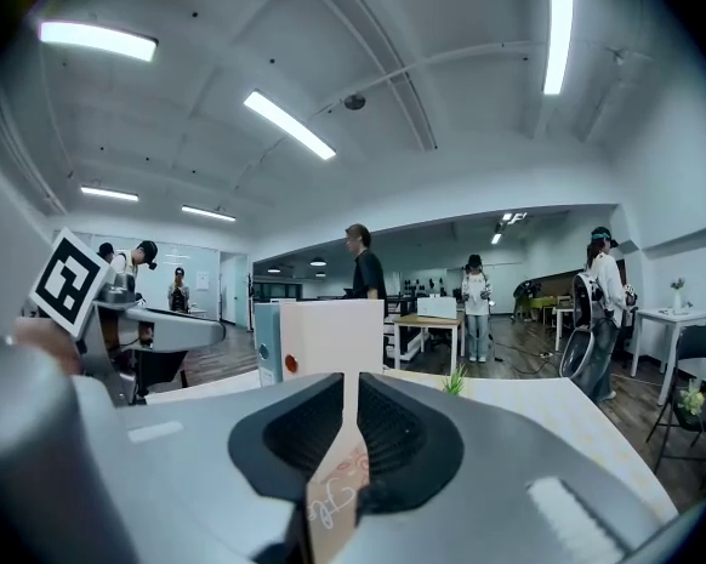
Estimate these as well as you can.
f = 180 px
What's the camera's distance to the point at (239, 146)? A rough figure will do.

2.5 m.

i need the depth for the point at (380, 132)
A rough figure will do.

2.4 m.

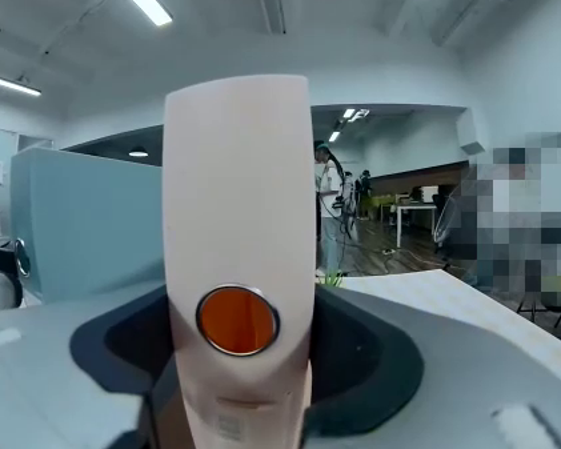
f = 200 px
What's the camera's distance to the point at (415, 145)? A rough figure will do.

3.8 m.

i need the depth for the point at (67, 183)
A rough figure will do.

0.1 m.

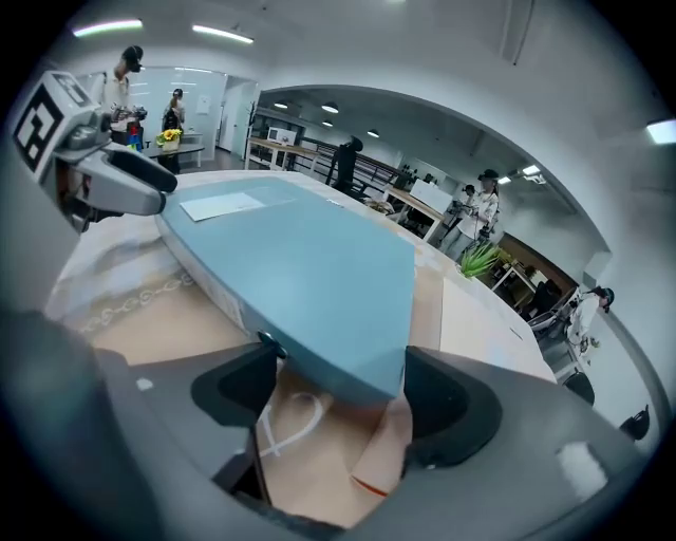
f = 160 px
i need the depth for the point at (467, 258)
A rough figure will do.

0.3 m.

